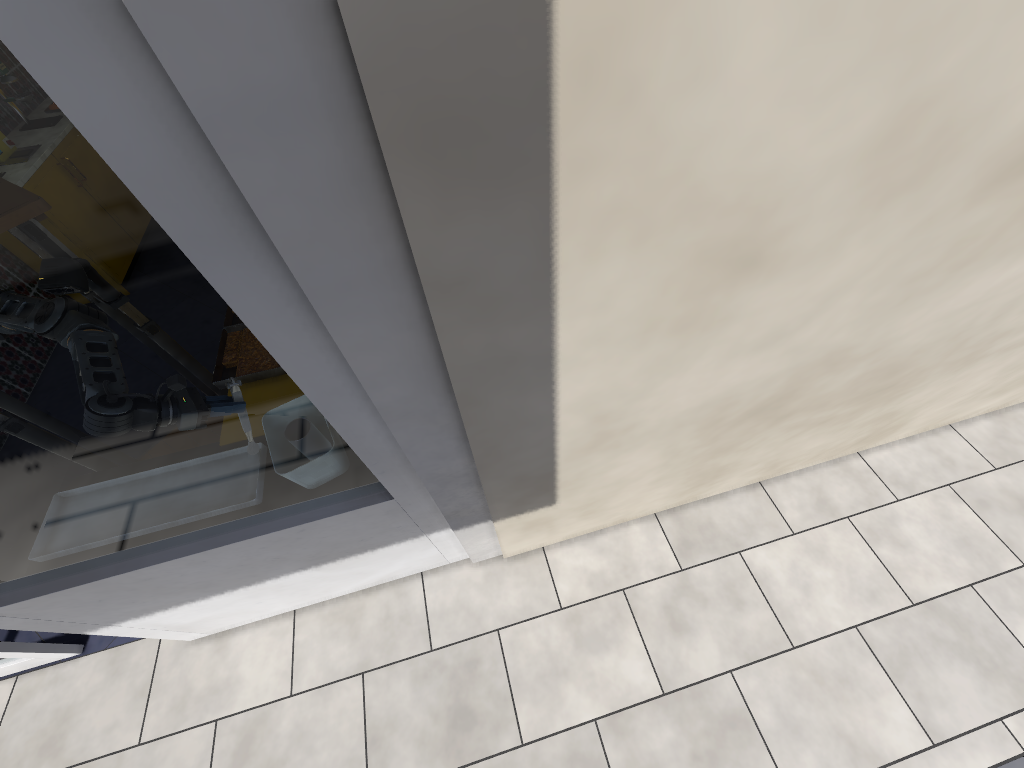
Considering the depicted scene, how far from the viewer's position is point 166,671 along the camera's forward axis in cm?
174.6

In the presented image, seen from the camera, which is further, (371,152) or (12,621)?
(12,621)

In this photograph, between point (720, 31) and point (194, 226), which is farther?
point (194, 226)

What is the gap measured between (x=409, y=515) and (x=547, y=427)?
63.9 centimetres

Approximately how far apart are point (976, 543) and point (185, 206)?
10.146ft

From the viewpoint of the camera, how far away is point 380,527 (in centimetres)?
132.6

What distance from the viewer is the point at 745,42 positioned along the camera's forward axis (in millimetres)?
403

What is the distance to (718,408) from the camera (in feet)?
3.785

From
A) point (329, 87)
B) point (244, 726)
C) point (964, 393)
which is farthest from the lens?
point (964, 393)

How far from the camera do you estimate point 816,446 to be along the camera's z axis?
5.999 ft

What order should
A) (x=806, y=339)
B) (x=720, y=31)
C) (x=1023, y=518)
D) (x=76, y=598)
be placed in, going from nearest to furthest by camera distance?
(x=720, y=31)
(x=806, y=339)
(x=76, y=598)
(x=1023, y=518)

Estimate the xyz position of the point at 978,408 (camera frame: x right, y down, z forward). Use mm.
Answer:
(2478, 130, 2112)

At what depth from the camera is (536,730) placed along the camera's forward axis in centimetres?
157.6

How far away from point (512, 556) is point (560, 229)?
5.816 ft

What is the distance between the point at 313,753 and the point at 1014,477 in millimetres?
3552

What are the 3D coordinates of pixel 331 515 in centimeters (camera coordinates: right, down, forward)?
(-52.5, 38.3, 115.7)

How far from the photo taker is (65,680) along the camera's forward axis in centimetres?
174.4

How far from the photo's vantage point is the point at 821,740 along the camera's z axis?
152.1 cm

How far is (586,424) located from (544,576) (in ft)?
3.949

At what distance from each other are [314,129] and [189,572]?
1.399 m

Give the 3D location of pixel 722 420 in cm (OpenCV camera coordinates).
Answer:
(65.7, 11.4, 124.0)

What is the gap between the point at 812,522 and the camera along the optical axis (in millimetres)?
1975

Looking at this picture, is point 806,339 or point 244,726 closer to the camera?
point 806,339
